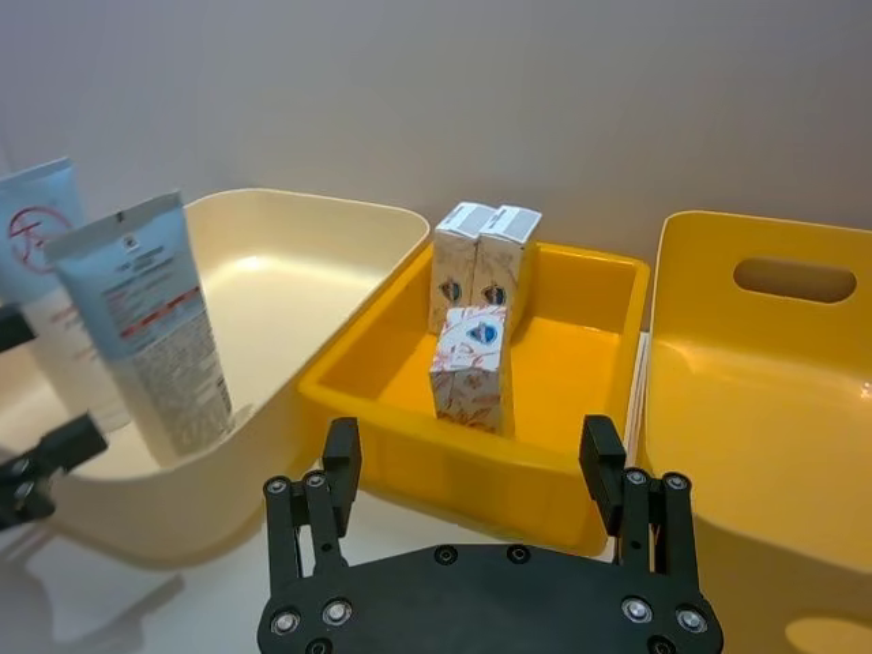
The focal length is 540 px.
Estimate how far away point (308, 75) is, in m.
0.47
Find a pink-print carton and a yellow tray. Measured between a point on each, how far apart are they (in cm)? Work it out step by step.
Pink-print carton: pixel (470, 375), depth ≈ 26.7 cm
Yellow tray: pixel (519, 484), depth ≈ 27.7 cm
Gap across the image ≈ 6.3 cm
Depth gap = 27.7 - 26.7 = 1.0 cm
Straight-line distance = sqrt(gap across the image^2 + depth gap^2) = sqrt(6.3^2 + 1.0^2) = 6.4 cm
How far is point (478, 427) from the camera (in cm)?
28.5
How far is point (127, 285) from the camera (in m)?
0.26
